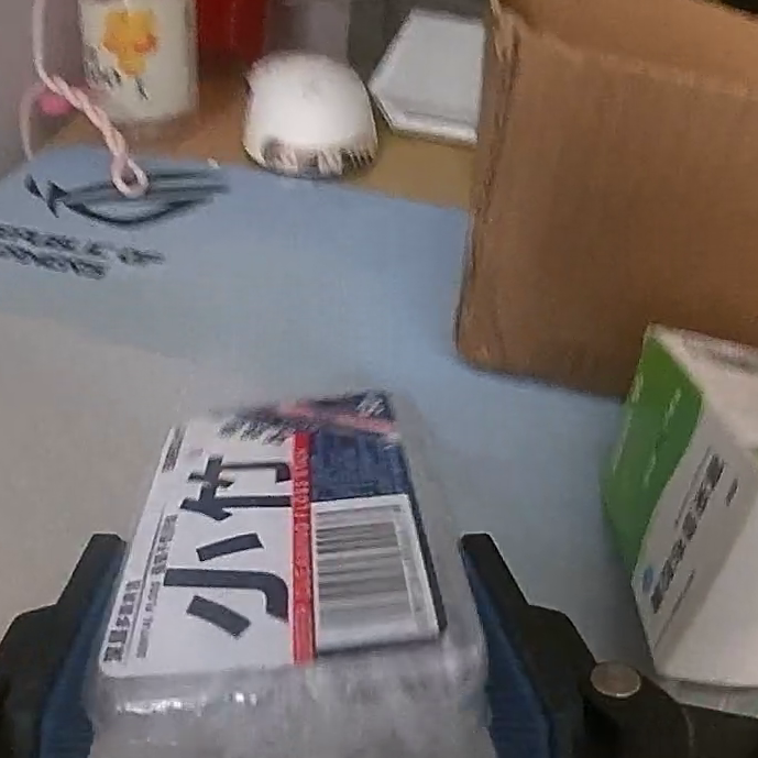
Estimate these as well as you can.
(1) If a robot asked for the rightmost of the white mouse and the small bottle at (139, 9) picked the white mouse, did it make a mistake?
Solution: no
(2) If a gripper meant to grasp the rightmost of the small bottle at (139, 9) or the white mouse in the image slipped onto the other one, which did it end up grasping?
Solution: the small bottle
